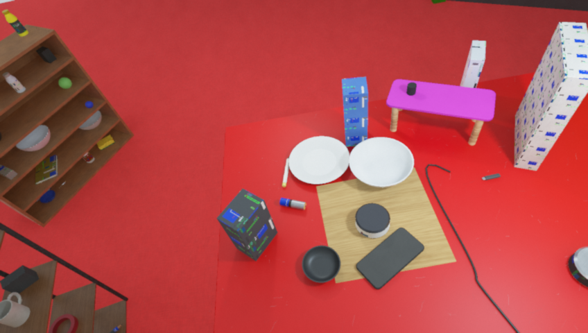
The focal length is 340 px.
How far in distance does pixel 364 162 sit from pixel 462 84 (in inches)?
15.06

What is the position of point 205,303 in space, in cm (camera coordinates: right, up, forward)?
(-42.5, -65.9, 164.4)

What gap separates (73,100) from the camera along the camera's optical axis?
2.29m

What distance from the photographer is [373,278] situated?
778mm

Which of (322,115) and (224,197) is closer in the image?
(224,197)

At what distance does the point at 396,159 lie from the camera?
97.1 cm

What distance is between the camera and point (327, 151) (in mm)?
1037

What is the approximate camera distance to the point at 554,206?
0.82 meters

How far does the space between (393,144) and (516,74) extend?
183.5cm

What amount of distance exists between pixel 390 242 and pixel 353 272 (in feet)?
0.37

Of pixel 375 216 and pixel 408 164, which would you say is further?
pixel 408 164

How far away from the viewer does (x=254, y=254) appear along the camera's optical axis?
83.8 centimetres

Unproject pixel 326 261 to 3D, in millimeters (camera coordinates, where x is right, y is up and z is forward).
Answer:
(79, -230, 824)

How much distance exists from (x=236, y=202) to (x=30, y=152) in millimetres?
1893

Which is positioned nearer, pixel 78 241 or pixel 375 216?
pixel 375 216

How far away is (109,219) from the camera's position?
2.05 metres

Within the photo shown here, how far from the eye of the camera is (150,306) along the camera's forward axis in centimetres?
167.7

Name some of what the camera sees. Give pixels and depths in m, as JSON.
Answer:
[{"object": "plate", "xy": [319, 159], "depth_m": 1.022}, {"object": "box", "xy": [552, 95], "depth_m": 0.729}, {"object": "bowl", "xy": [321, 263], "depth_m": 0.823}]
